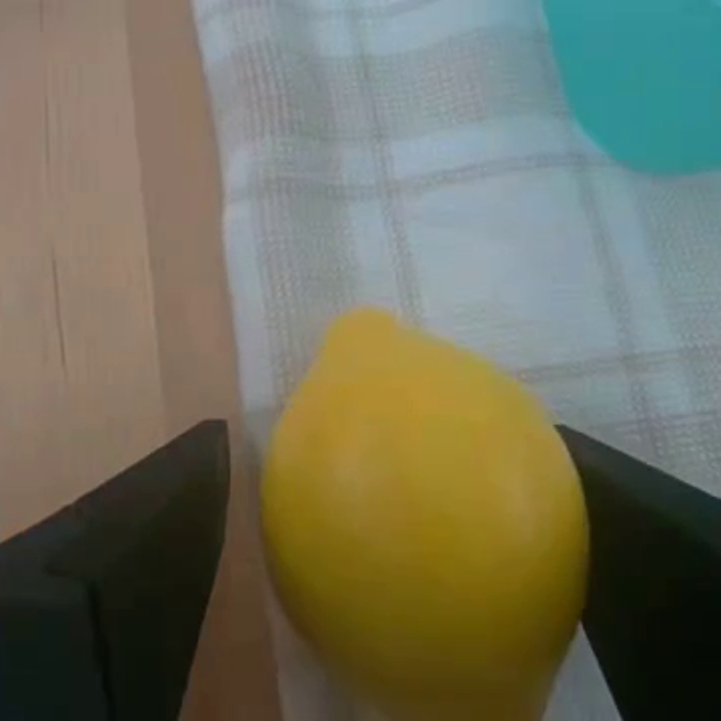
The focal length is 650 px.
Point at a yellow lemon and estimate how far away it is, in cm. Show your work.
Location: (427, 527)
Edge pixels: (266, 459), (580, 604)
Apparent span = √((580 − 266)² + (604 − 459)²) = 346 px
True span ≈ 4.5 cm
Depth = focal length × true span ÷ apparent span = 650 × 4.5 ÷ 346 = 8.5 cm
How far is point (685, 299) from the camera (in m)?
0.12
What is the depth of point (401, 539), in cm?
7.8
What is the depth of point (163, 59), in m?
0.14
